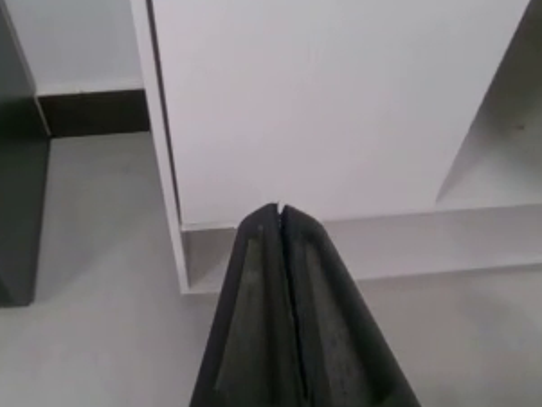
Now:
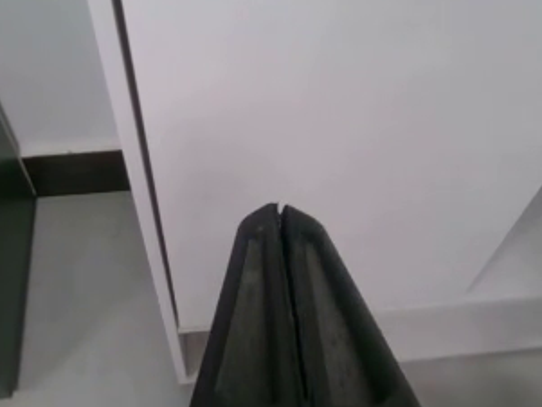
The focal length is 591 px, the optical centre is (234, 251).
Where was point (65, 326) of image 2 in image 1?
[79, 248]
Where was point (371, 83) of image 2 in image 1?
out of view
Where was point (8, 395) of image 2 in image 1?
[26, 305]
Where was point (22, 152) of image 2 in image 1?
[38, 90]
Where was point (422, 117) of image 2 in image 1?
out of view
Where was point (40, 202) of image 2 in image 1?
[54, 143]
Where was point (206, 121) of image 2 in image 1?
out of view
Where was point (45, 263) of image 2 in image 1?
[60, 195]
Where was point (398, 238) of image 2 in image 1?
[374, 129]
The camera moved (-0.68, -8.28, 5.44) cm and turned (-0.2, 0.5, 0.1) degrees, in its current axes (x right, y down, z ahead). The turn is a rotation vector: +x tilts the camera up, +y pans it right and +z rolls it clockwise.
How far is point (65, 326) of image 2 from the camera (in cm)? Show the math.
Same point in image 1: (79, 248)
Lens distortion: small
Without the rotation = (79, 248) rotated by (0.2, -0.5, -0.1) degrees = (73, 246)
Shift in y = 246 - 326 = -80 px
Pixels from centre = 246 - 251 = -5 px
Depth = (focal length * move down - pixels from centre * move ahead) / shift = (591 * (-8.28) - (-5) * 5.44) / (-80) = (-4893.48 - (-27.2)) / (-80) = -4866.28 / (-80) = 60.8 cm
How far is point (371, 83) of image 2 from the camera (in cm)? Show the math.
Same point in image 1: out of view, so can't triangulate
Estimated depth ~ 26.5 cm
